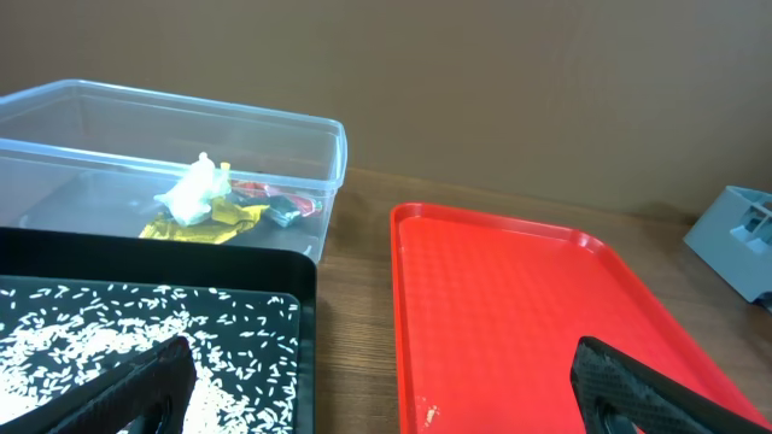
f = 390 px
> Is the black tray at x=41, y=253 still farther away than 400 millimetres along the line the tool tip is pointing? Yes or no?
No.
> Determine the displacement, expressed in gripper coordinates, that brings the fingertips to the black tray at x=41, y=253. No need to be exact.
Move 27 centimetres to the left, 8 centimetres down and 18 centimetres forward.
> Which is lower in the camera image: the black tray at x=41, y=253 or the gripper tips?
In the camera image, the gripper tips appear lower than the black tray at x=41, y=253.
